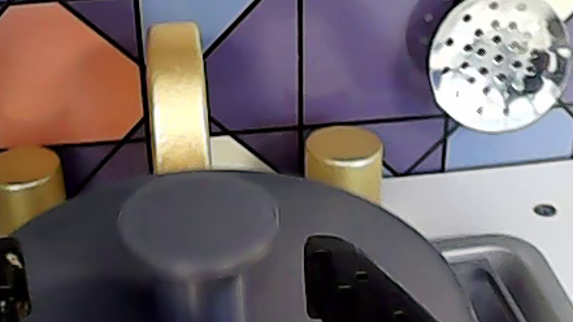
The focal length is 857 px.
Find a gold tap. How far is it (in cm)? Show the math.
Position in the image: (177, 98)
Edge pixels: (147, 99), (205, 95)
Size in the image = √((205 − 147)² + (99 − 95)²) = 58 px
Actual size ≈ 1.8 cm
Depth = focal length × actual size ÷ size in the image = 857 × 1.8 ÷ 58 = 26.6 cm
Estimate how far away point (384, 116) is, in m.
0.337
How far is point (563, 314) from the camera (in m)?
0.271
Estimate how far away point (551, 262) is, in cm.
30.0
